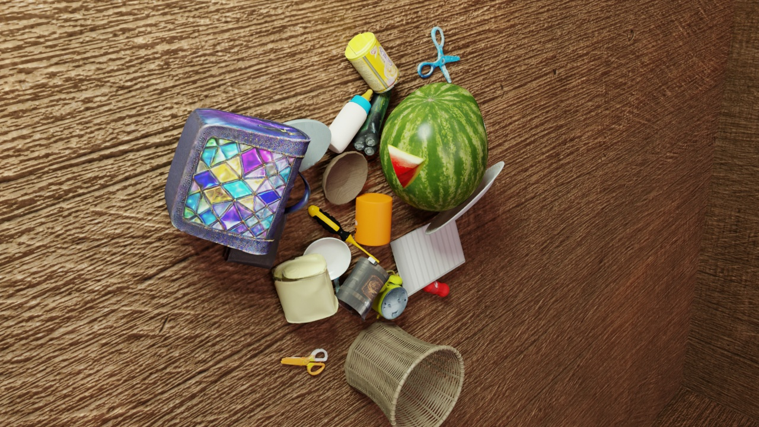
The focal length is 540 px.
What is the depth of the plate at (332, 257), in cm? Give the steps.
Edge pixels: (313, 242), (345, 271)
Actual span ≈ 9.2 cm
Apparent span = √((345 − 313)² + (271 − 242)²) = 43 px
Depth = focal length × actual span ÷ apparent span = 540 × 9.2 ÷ 43 = 115.5 cm
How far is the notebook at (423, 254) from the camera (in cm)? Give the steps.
Edge pixels: (397, 270), (459, 238)
Actual span ≈ 17.3 cm
Apparent span = √((459 − 397)² + (270 − 238)²) = 70 px
Depth = focal length × actual span ÷ apparent span = 540 × 17.3 ÷ 70 = 133.5 cm
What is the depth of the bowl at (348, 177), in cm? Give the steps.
Edge pixels: (345, 152), (345, 203)
Actual span ≈ 10.5 cm
Apparent span = 203 − 152 = 51 px
Depth = focal length × actual span ÷ apparent span = 540 × 10.5 ÷ 51 = 111.2 cm
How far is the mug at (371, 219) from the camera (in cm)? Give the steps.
Edge pixels: (373, 192), (373, 246)
Actual span ≈ 11.7 cm
Apparent span = 246 − 192 = 54 px
Depth = focal length × actual span ÷ apparent span = 540 × 11.7 ÷ 54 = 117.0 cm
